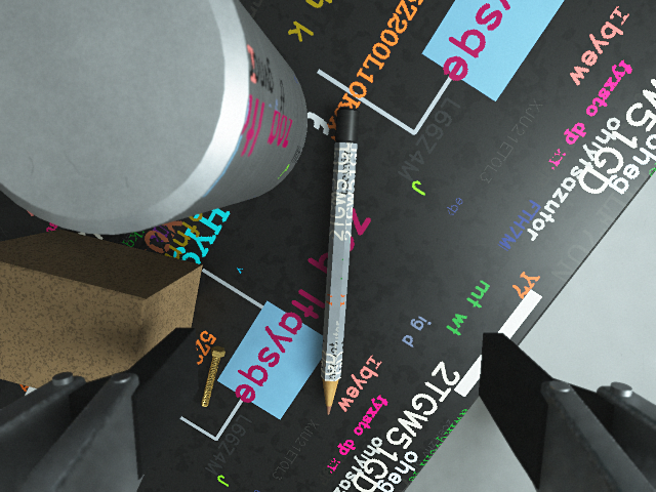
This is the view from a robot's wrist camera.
the can gripper-relative location - left by 2in; up by 3in; back by 2in
up/down move to align with the pencil (tool frame) - up by 1in
Own-frame vertical gripper shift toward the box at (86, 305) - up
the box side relative to gripper (left/right) - left
the bolt lateral side vs the fingertips - left
wrist cam up-down from the tool axis to pixel (527, 88) - up by 4in
pixel (129, 296) horizontal side vs hand - left
pixel (185, 476) alignment move from the tool axis - left by 3in; down by 4in
